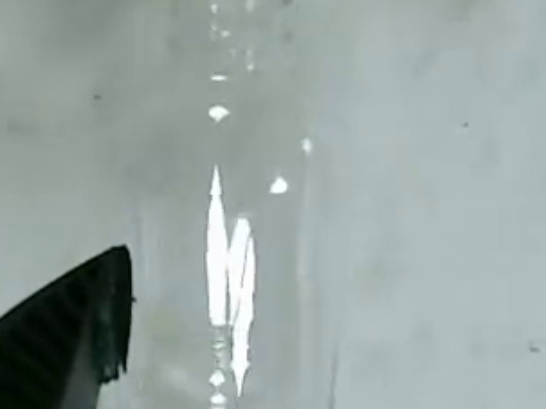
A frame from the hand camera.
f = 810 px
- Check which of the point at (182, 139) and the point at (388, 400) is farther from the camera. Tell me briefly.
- The point at (388, 400), I'd say.
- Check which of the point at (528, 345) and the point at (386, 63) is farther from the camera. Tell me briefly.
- The point at (528, 345), I'd say.
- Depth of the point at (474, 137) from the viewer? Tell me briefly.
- It's about 17.5 cm away.
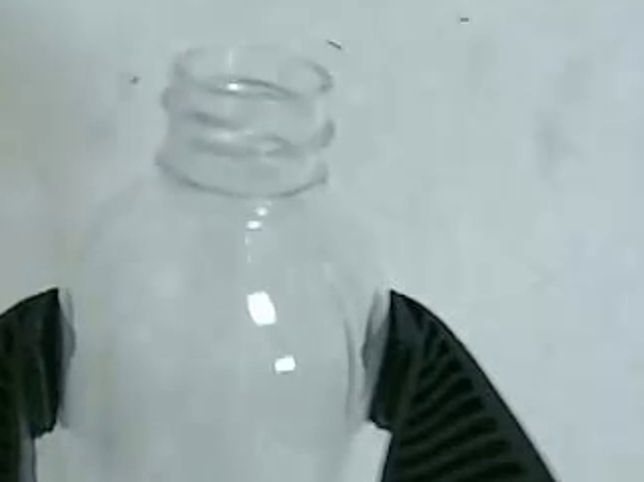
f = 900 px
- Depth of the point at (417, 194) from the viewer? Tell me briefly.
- It's about 20.3 cm away.
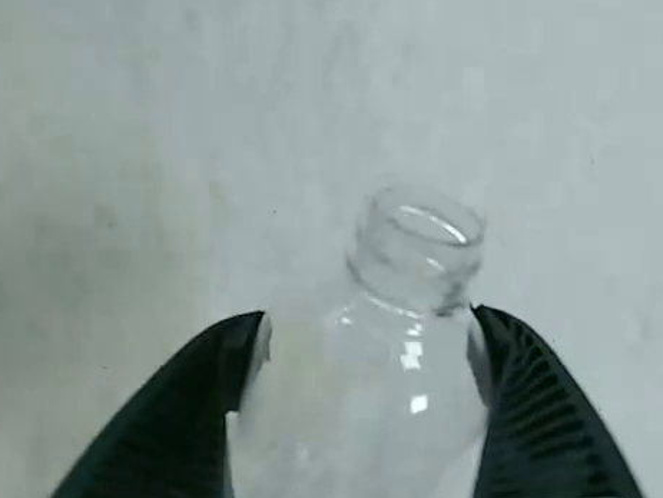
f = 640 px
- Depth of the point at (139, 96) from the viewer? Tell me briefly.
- It's about 24.1 cm away.
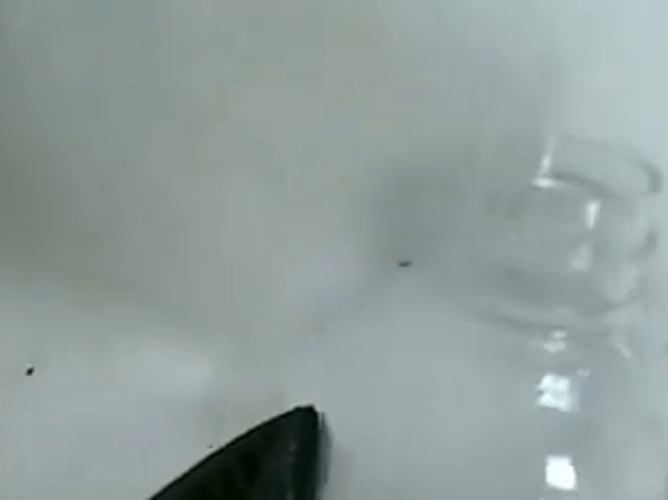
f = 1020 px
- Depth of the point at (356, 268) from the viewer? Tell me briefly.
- It's about 13.2 cm away.
